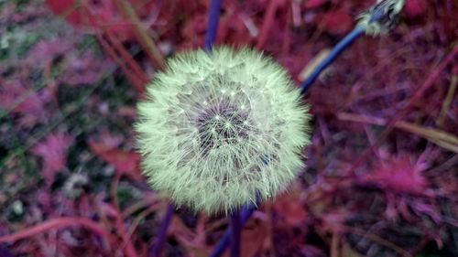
So how far away from us is the blurred plant stem at (162, 231) in this picture? Answer in cm. Format: JSON
=> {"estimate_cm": 29.6}
Which object, pixel (376, 125) or the dandelion seed, has more distance to the camera? Format: JSON
=> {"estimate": "pixel (376, 125)"}
Please report the distance between the lens and the flower stem at (332, 57). Answer in cm. Format: JSON
=> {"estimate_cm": 27.7}
Taking depth into account, what's the distance between the dandelion seed at (222, 129) and the blurred plant stem at (162, 231)? Answer in cm. Format: JSON
=> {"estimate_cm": 6.2}
